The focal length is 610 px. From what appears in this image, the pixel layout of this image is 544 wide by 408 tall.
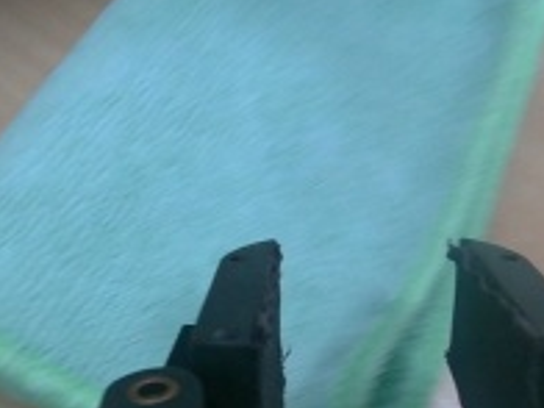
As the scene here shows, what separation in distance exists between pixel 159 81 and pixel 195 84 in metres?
0.011

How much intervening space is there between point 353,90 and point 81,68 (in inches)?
3.24

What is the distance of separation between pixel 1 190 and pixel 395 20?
0.127 m

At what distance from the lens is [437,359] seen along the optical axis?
0.437 feet

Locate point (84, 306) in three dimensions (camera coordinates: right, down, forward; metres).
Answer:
(-0.046, 0.026, 0.151)

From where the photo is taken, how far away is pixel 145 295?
15.1 centimetres

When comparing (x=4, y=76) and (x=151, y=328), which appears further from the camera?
(x=4, y=76)

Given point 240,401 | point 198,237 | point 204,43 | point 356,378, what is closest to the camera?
point 240,401

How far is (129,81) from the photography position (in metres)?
0.187

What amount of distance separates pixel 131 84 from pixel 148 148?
0.024 metres

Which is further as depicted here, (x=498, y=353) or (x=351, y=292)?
(x=351, y=292)

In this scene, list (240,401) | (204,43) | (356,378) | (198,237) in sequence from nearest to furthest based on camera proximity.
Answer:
(240,401) → (356,378) → (198,237) → (204,43)

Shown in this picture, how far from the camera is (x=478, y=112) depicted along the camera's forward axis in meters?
0.172

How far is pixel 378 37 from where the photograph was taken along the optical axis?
0.190 meters

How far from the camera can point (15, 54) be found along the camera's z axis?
19.8 cm

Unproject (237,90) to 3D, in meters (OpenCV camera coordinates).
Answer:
(-0.010, -0.033, 0.183)

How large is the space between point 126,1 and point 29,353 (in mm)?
118

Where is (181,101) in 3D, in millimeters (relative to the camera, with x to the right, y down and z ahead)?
(-26, -30, 182)

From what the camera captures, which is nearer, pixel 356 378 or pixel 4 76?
pixel 356 378

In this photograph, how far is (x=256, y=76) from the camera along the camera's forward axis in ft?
0.607

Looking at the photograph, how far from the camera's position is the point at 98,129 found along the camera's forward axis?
17.8 centimetres

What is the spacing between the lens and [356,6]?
0.648 feet
